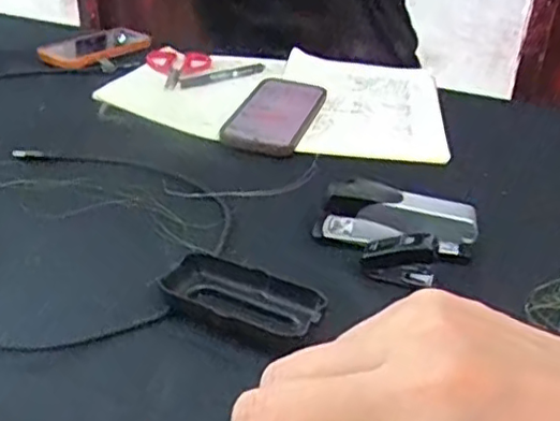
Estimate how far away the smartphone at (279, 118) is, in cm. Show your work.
Edge pixels: (220, 140), (326, 91)
Physical size across the line of sight ≈ 12.9 cm
Size in the image = √((326 - 220)² + (140 - 91)²) = 117 px
Focal length ≈ 670 px
Distance = focal length · physical size / size in the image = 670 · 12.9 / 117 = 73.9 cm
